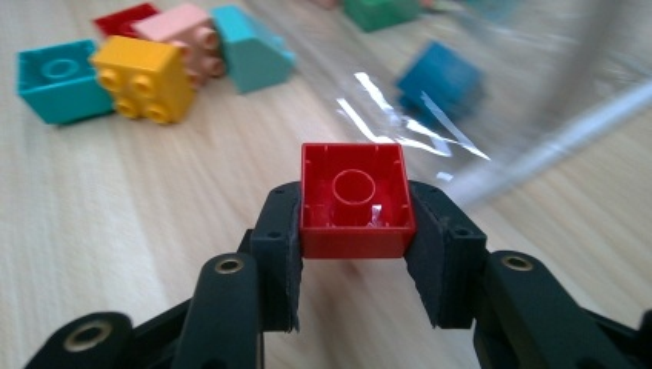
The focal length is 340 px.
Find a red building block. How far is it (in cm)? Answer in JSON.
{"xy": [355, 222], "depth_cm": 9.3}
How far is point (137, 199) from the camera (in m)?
0.141
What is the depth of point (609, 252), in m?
0.137
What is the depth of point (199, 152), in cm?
15.5
